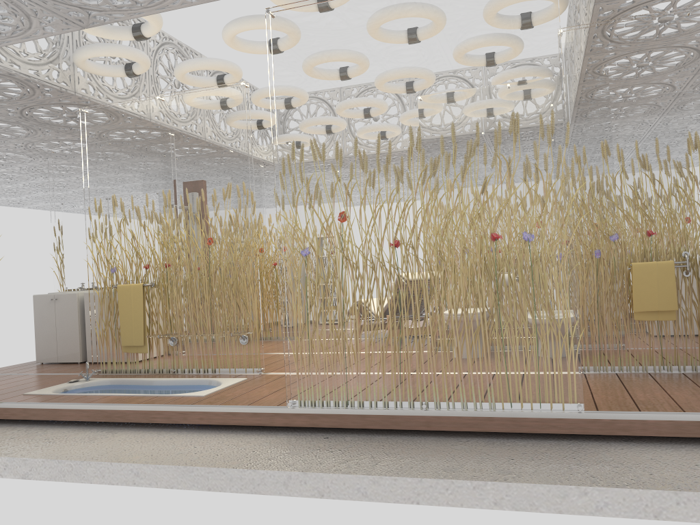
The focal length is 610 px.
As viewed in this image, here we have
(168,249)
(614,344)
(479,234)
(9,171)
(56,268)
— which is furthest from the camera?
(9,171)

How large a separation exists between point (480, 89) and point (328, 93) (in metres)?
0.94

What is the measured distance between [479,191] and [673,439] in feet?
5.73

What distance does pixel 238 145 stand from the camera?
541 centimetres

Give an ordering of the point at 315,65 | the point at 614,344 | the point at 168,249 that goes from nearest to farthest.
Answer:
the point at 315,65 → the point at 614,344 → the point at 168,249

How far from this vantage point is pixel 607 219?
4485 millimetres

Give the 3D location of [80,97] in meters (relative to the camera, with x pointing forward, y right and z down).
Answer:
(6.19, -2.75, -1.69)

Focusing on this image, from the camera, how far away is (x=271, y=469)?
3.23m

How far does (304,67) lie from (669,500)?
309 centimetres

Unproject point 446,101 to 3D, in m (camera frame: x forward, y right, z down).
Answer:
(3.60, 0.57, -0.95)

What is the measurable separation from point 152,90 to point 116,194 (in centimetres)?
209

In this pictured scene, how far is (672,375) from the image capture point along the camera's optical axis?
14.0 ft

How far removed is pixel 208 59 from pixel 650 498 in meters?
5.40

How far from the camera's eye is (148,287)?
18.7 feet

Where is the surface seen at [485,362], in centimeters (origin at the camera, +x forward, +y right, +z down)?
(353, 79, 58)

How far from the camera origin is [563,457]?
10.3 feet

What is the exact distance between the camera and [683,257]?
4318mm

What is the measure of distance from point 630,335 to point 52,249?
6.62 metres

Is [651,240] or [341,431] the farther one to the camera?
[651,240]

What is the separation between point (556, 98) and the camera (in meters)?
3.41

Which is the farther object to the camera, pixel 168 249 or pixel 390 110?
pixel 168 249

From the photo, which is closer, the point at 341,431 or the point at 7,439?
the point at 341,431

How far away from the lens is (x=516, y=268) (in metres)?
3.48
